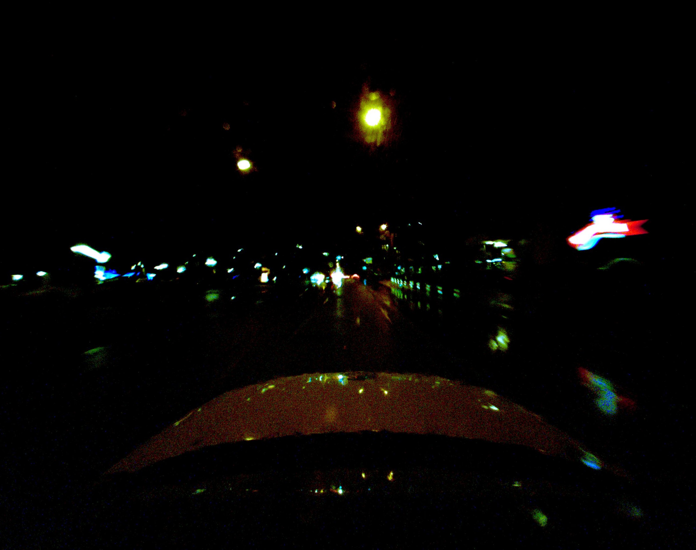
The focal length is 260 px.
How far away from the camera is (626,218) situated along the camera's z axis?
816 cm

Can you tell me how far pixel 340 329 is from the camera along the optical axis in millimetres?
6492

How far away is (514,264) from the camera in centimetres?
1518

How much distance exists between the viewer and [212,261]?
1216 inches

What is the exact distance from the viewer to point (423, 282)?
1490cm

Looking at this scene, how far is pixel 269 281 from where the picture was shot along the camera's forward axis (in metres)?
47.5

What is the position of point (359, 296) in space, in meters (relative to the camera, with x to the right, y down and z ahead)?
(0.39, 1.29, 14.70)

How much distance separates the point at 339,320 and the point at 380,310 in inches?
90.5

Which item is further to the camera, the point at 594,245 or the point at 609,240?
the point at 594,245

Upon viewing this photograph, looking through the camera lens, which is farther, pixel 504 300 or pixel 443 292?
pixel 443 292

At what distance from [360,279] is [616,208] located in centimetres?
5001

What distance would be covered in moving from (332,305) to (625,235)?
10335 millimetres

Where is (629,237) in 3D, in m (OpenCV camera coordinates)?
(8.72, -1.13, 8.22)

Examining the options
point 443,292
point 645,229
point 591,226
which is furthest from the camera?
point 443,292

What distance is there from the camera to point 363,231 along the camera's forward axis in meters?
57.2

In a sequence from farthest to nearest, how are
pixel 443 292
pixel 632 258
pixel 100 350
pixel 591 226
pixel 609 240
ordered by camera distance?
pixel 443 292 > pixel 591 226 > pixel 609 240 > pixel 632 258 > pixel 100 350

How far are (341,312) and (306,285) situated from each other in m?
58.8

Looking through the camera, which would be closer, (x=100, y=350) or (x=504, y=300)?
(x=100, y=350)

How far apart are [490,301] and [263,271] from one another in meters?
43.5

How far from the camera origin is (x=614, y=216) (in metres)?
8.53

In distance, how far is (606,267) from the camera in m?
7.57

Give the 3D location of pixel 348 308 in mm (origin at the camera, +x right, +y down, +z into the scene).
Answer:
(-180, 1340, 10122)

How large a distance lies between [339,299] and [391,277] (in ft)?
60.9
